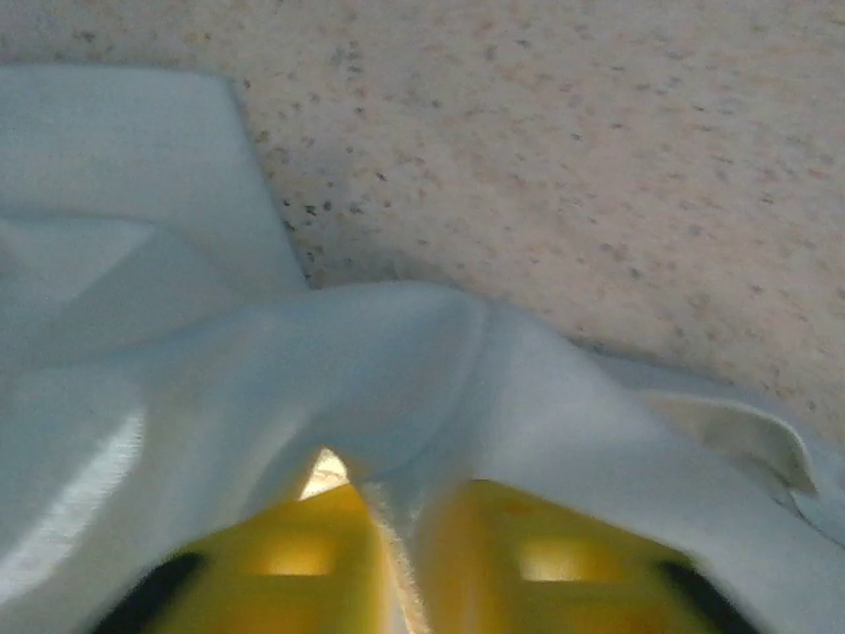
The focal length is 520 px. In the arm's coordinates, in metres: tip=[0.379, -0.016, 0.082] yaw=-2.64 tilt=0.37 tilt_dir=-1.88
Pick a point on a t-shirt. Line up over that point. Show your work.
T-shirt: at (396, 383)
Spot straight below the gripper: (383, 409)
Error right in the picture ≈ 0.003 m
Error up in the picture ≈ 0.006 m
Picture right, in the arm's axes = (cos(yaw), sin(yaw)) = (cos(-2.64), sin(-2.64)) = (-0.877, -0.481)
Picture up, in the arm's axes = (-sin(yaw), cos(yaw)) = (0.481, -0.877)
Move = error right × picture right + error up × picture up = 0.003 × (-0.877, -0.481) + 0.006 × (0.481, -0.877) = (0.000, -0.007) m
New position = tip + move = (0.379, -0.016) + (0.000, -0.007) = (0.379, -0.023) m
Distance to move = √(0.000² + (-0.007)²) = 0.007 m
Lined up before the move (within 0.02 m)? 0.007 < 0.02, so yes
